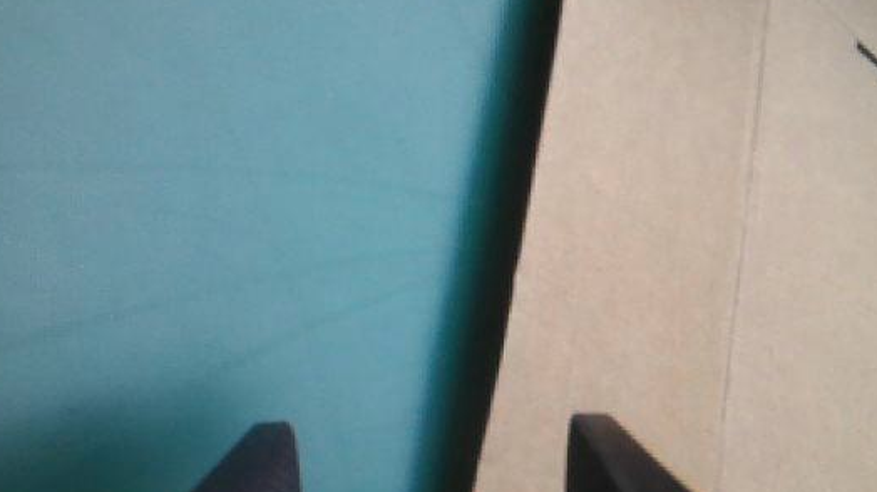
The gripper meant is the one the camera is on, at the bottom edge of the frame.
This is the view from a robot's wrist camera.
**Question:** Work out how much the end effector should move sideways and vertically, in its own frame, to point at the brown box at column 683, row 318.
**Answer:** right by 77 mm, then down by 33 mm

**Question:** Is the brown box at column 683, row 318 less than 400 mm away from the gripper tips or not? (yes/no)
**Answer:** yes

